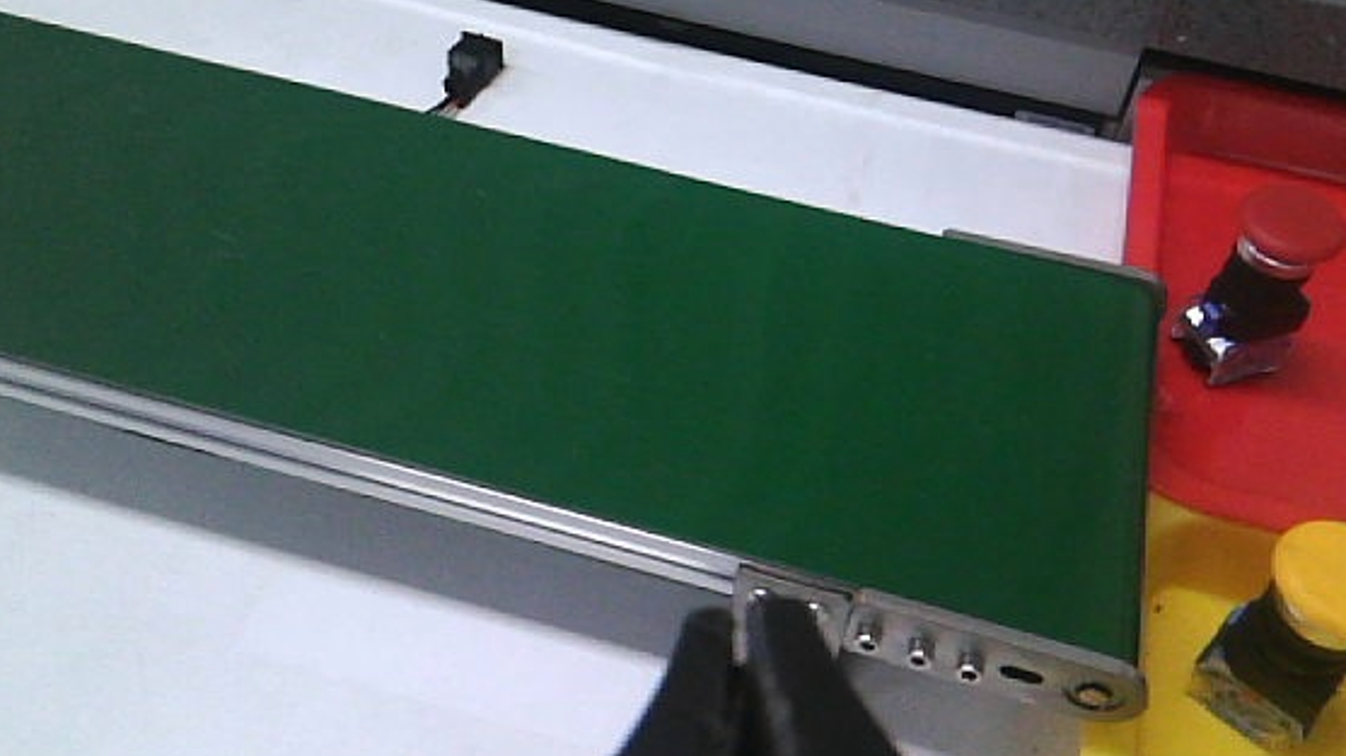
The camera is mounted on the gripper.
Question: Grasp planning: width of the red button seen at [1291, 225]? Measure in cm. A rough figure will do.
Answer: 4 cm

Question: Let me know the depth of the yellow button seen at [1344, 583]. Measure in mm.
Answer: 331 mm

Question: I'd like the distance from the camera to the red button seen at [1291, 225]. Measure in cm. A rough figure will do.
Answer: 43 cm

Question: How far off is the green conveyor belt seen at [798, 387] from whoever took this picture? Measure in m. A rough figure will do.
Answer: 0.37 m

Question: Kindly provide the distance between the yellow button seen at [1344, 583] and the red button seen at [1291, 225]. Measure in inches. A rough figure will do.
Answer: 6 in

